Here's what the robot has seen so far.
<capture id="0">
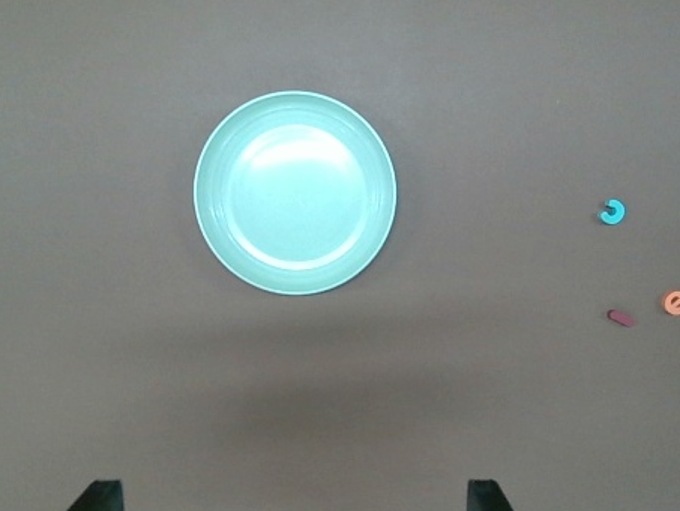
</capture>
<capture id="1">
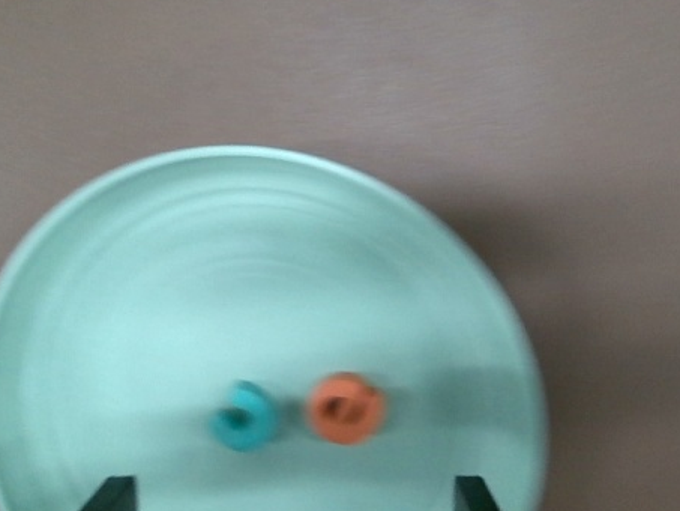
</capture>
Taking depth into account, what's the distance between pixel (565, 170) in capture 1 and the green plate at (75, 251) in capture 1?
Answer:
6.7 inches
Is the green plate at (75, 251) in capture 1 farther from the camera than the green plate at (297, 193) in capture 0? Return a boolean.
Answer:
false
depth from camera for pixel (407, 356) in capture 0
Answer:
24.2 inches
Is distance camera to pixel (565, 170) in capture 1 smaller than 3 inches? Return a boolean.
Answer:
false
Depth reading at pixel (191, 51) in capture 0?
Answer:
22.8 inches
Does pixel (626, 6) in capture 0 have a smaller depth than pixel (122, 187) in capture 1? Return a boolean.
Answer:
false
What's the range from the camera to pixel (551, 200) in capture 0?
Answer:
23.6 inches
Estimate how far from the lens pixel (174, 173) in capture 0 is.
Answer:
23.2 inches
